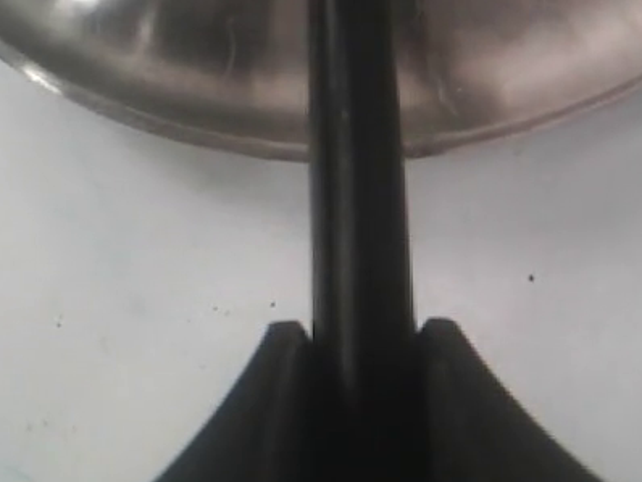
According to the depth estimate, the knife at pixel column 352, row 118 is 11.6cm from the camera.
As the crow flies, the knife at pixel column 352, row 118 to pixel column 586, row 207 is 7.9cm.
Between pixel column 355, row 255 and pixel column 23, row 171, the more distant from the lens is pixel column 23, row 171.
